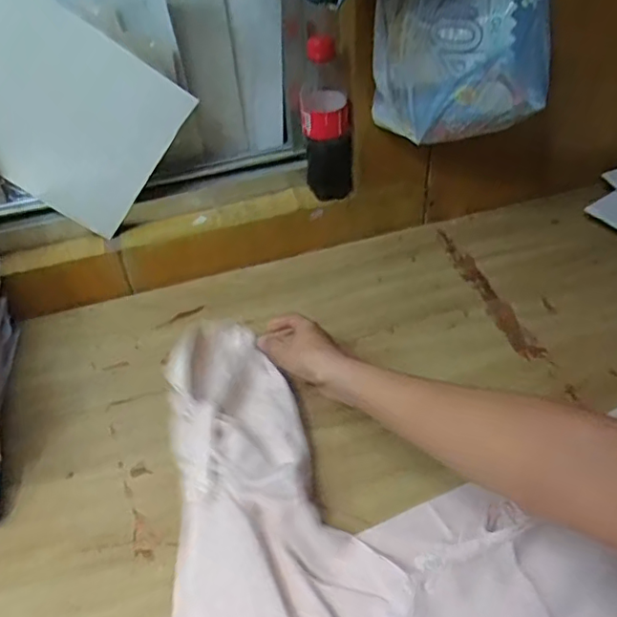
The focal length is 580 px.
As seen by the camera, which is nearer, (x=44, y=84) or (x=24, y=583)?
(x=24, y=583)

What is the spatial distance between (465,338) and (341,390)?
21.1 cm

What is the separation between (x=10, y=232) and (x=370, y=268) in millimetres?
441

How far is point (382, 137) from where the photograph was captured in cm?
71.0

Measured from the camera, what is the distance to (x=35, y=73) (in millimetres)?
612

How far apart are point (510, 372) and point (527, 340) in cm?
5.2

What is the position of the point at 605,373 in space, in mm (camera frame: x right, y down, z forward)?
(302, 67, 595)

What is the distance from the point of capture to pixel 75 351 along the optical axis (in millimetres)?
670

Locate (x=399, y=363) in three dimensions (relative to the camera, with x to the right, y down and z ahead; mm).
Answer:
(97, 59, 623)

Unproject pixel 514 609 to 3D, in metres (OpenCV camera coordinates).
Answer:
(0.146, 0.213, 0.413)

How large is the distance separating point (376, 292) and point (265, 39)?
0.325 m

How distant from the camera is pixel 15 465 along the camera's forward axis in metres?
0.560

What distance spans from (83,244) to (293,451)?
0.396 m

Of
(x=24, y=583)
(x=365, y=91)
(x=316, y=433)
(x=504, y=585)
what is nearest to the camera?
(x=504, y=585)

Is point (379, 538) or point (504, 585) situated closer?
point (504, 585)

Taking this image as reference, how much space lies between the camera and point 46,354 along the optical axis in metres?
0.666

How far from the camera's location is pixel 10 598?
46.6 cm

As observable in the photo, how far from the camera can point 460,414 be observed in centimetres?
43.1

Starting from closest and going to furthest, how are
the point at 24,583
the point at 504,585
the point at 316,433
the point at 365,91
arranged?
the point at 504,585
the point at 24,583
the point at 316,433
the point at 365,91

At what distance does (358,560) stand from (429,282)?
37.2 centimetres

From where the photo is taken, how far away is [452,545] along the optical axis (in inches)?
18.06

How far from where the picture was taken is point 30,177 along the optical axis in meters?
0.682

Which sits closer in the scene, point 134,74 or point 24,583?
point 24,583
